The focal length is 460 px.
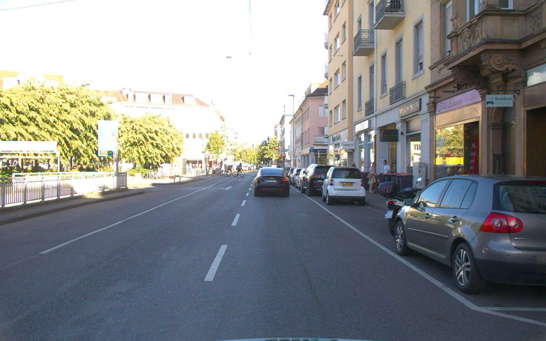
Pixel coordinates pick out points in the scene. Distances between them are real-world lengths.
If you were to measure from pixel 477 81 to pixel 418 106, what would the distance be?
6.44 metres

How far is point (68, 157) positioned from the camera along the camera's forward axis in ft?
133

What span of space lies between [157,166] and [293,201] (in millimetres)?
33684

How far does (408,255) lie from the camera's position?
821 centimetres

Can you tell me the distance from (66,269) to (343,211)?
1084 centimetres

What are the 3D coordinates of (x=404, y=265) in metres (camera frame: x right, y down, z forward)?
(2.03, 1.48, 7.33)

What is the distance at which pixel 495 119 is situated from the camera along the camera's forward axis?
1397 centimetres

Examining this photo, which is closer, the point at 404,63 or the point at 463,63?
the point at 463,63

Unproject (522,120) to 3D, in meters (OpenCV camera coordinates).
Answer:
(6.55, -1.21, 12.28)

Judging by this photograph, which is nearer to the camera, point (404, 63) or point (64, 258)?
point (64, 258)

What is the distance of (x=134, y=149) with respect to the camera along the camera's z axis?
4872 cm

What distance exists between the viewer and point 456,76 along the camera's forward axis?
46.5 ft

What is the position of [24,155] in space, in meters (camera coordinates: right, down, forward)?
(-17.48, -0.77, 31.71)

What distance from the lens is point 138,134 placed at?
48318 millimetres

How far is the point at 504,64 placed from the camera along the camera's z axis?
1216cm

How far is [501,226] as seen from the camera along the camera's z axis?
17.8 feet

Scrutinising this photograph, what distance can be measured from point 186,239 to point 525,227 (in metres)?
6.52

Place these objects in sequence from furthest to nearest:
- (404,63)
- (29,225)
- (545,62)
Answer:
(404,63) > (29,225) > (545,62)

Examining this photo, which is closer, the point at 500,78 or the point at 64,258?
the point at 64,258

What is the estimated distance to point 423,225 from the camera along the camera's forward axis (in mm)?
7419

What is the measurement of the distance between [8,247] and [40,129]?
88.1 ft

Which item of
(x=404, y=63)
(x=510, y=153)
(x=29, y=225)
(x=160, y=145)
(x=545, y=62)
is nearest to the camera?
(x=545, y=62)

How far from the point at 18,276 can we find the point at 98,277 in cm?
116
